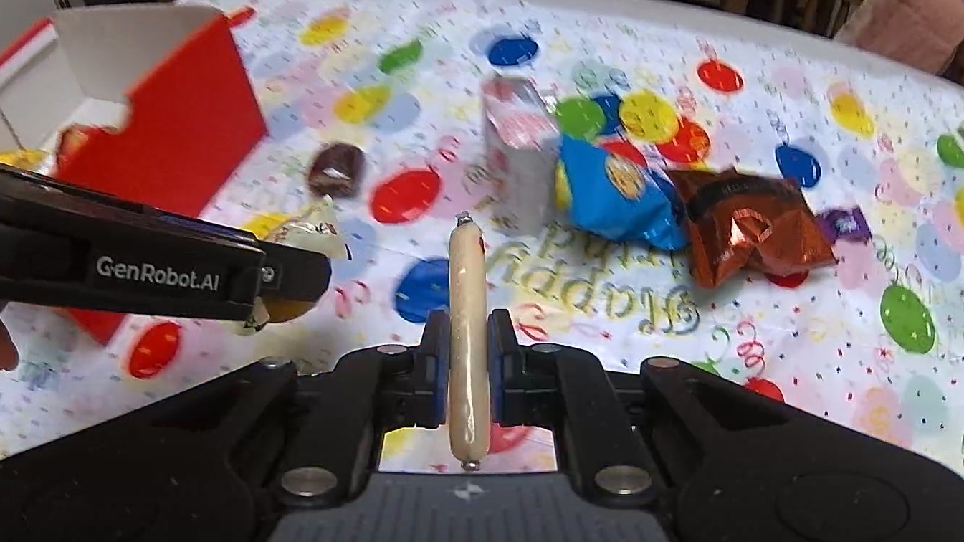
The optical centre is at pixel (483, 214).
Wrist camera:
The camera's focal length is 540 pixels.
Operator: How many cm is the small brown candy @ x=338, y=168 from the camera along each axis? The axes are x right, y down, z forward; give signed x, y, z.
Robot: (-7.9, -1.7, 32.5)
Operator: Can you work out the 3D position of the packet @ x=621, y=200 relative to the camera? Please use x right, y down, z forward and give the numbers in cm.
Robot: (7.9, 0.2, 26.6)
